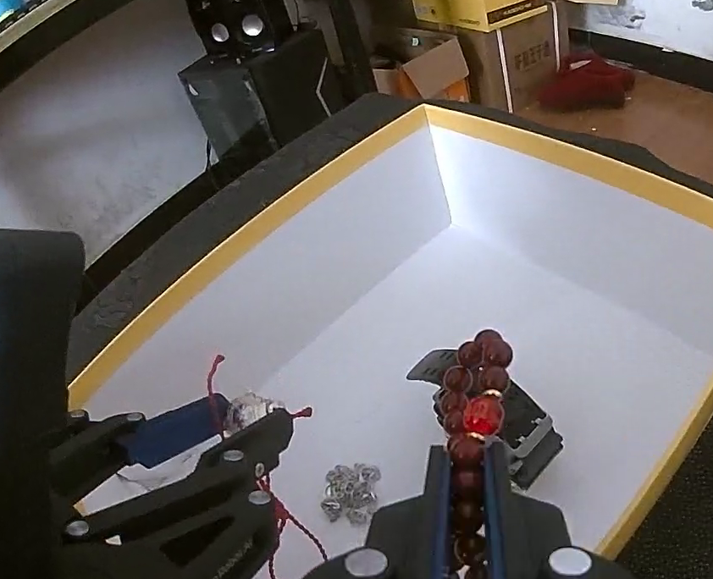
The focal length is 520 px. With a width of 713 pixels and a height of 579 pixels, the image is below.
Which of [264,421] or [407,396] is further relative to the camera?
[407,396]

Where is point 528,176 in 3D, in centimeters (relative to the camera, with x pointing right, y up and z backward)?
(9.7, 6.7, -28.5)

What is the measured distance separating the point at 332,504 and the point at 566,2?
145.6cm

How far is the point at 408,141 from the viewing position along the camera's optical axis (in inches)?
12.94

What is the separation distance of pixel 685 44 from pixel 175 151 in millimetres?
1456

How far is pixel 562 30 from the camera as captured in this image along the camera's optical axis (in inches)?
49.47

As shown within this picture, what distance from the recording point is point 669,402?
23.6 centimetres

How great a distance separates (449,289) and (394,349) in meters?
0.057

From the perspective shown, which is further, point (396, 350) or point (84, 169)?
point (84, 169)

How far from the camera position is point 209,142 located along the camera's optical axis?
4.437 feet

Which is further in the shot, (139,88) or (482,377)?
(139,88)

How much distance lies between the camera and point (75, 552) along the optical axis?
10.2cm

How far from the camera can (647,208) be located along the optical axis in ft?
0.738

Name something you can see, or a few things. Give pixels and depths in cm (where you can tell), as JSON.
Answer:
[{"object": "dark red bead bracelet", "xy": [474, 408]}, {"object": "black watch", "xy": [533, 433], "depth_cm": 20.7}, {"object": "small silver chain", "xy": [351, 488]}]

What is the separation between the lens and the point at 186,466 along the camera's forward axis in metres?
0.311

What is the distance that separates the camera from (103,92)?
3.680 ft

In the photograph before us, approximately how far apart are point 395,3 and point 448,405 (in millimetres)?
1431

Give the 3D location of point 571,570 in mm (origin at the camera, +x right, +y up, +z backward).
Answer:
(30, -41, -63)
